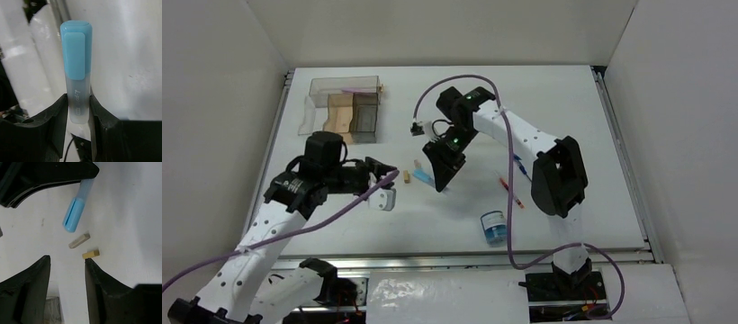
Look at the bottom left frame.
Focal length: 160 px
**Question:** How far apart sideways are the gripper tips and the organiser @ [49, 318], and in what direction? I need it in meters.
**Answer:** left: 0.054

**Question:** Lateral offset direction of the blue marker @ [79, 204] relative to the TCP: left or right?
**Answer:** right

**Question:** How far forward must the end effector still travel before its fingertips draw level with the organiser @ [49, 318]? I need it in meters. Digits only.
**Answer:** 0.030

